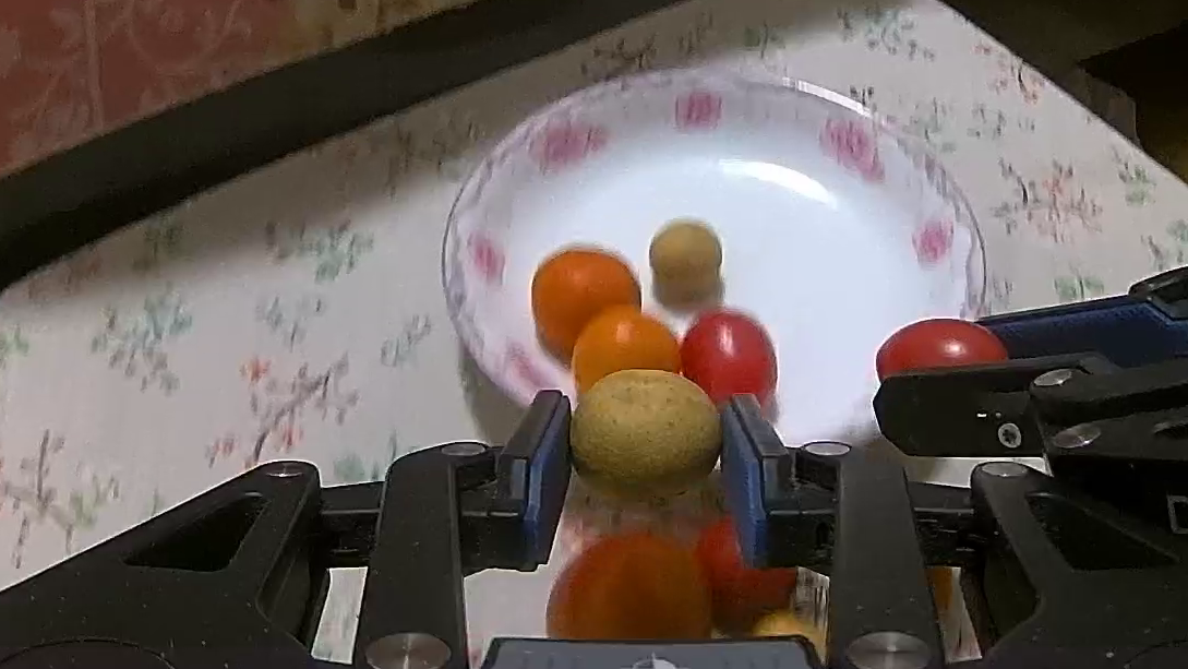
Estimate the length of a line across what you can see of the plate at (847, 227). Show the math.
Physical span ≈ 18.5 cm
Opposite edges: (450, 213), (983, 290)
Span in pixels = √((983 - 450)² + (290 - 213)²) = 539 px
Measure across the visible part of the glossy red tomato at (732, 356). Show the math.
Physical span ≈ 2.9 cm
Opposite edges: (681, 356), (775, 356)
Span in pixels = 775 - 681 = 94 px
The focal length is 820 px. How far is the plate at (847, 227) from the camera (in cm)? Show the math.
Depth = focal length × physical span / span in pixels = 820 × 18.5 / 539 = 28.1 cm
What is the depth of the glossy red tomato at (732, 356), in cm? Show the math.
Depth = focal length × physical span / span in pixels = 820 × 2.9 / 94 = 25.3 cm
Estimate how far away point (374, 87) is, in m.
0.354
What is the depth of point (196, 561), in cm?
7.7
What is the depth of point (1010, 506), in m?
0.087
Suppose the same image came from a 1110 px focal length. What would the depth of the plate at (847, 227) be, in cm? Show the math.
Depth = focal length × physical span / span in pixels = 1110 × 18.5 / 539 = 38.1 cm
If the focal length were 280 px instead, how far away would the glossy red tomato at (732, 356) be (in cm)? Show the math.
Depth = focal length × physical span / span in pixels = 280 × 2.9 / 94 = 8.6 cm
